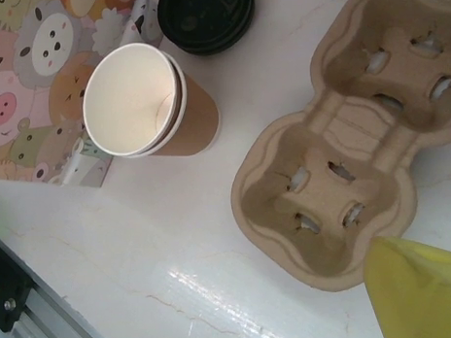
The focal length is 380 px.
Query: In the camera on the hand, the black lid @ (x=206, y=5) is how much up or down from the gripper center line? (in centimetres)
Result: 0.5 cm up.
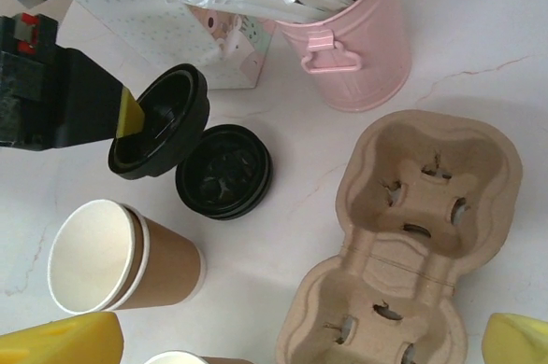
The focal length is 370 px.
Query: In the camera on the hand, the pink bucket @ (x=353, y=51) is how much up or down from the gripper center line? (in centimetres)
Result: 5.0 cm up.
